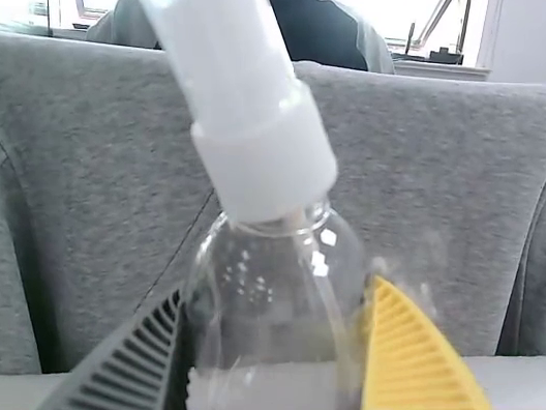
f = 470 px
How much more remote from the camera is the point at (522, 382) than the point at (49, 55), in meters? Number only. 0.045
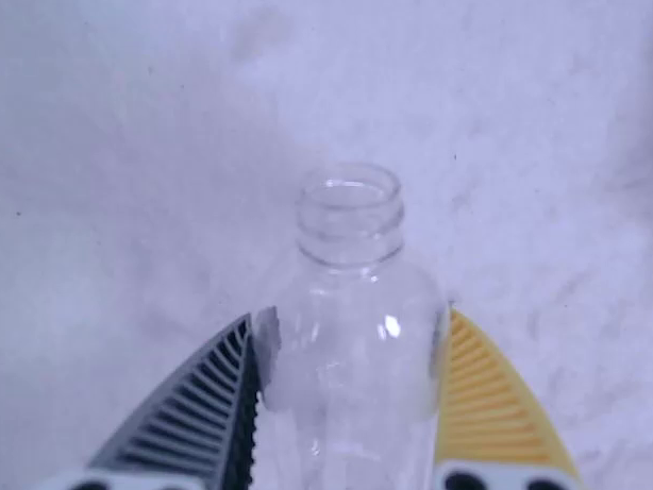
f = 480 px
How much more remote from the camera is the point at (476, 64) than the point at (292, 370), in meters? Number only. 0.021
